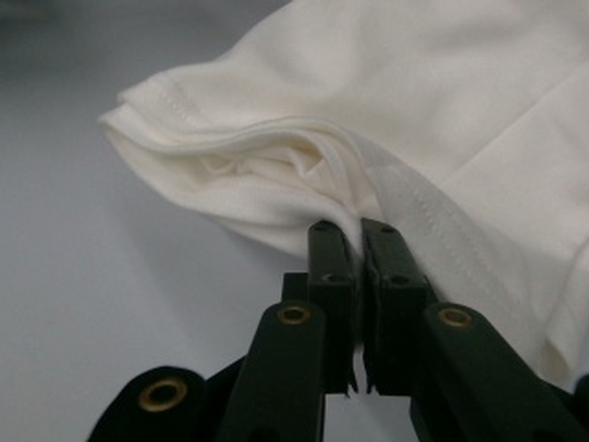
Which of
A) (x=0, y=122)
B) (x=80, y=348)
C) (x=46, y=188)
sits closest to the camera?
(x=80, y=348)

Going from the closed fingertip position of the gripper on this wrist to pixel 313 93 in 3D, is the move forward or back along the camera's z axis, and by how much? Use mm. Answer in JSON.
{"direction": "forward", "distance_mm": 47}

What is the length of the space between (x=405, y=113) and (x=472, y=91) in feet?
0.097

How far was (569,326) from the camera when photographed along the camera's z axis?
0.124 metres

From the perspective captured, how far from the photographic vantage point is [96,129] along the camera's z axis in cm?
20.9

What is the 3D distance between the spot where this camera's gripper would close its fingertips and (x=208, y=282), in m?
0.071

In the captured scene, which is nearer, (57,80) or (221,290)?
(221,290)

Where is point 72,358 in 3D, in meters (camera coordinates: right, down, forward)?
(-0.083, 0.052, 0.153)

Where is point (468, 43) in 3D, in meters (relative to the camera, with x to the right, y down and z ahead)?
(0.072, -0.074, 0.162)

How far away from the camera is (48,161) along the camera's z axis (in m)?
0.202

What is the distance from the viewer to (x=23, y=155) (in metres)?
0.206

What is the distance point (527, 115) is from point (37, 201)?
0.220 m

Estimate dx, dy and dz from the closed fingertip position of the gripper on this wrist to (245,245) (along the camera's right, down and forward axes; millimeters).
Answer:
(-33, 4, 56)

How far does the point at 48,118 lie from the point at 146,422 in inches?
8.44

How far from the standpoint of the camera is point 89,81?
22.8 centimetres

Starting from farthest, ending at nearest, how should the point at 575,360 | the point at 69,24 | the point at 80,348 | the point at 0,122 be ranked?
the point at 69,24
the point at 0,122
the point at 80,348
the point at 575,360

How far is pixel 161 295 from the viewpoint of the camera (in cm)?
16.1

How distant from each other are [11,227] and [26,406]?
0.266ft

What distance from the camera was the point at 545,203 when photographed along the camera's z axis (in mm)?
146

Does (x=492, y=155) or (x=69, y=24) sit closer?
(x=492, y=155)

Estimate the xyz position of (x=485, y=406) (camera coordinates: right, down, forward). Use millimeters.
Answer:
(23, 22, 47)

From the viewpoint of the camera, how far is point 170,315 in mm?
156

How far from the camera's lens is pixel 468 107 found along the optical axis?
16.2 centimetres

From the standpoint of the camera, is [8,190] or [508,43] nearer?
[508,43]

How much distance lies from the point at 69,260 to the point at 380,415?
0.139 metres

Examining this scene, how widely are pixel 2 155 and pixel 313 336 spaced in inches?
8.48

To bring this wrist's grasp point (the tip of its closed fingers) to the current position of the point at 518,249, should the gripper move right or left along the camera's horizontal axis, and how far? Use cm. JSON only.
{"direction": "right", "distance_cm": 6.3}
